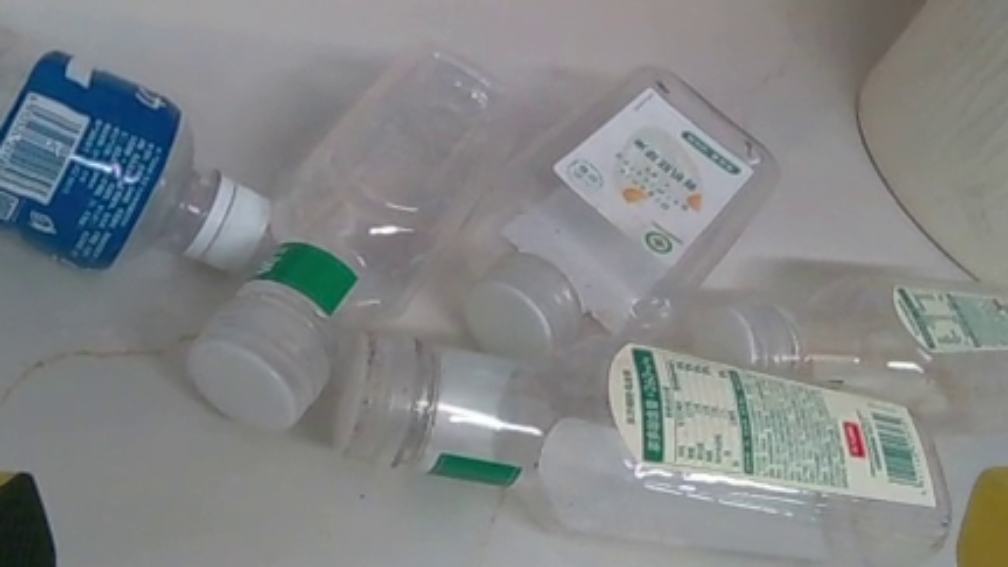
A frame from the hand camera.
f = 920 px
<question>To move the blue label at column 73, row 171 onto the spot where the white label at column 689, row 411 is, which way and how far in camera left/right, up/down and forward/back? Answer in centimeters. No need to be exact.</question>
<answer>Right by 19 centimeters, down by 8 centimeters, forward by 2 centimeters</answer>
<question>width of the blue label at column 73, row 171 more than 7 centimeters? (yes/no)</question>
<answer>No</answer>
